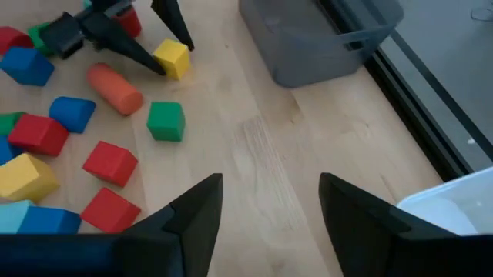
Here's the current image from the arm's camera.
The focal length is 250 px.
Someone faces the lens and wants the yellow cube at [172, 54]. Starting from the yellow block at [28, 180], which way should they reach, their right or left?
Left.
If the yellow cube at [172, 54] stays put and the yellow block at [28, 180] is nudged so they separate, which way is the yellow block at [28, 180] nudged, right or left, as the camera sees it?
Left.
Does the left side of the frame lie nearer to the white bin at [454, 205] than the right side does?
No.
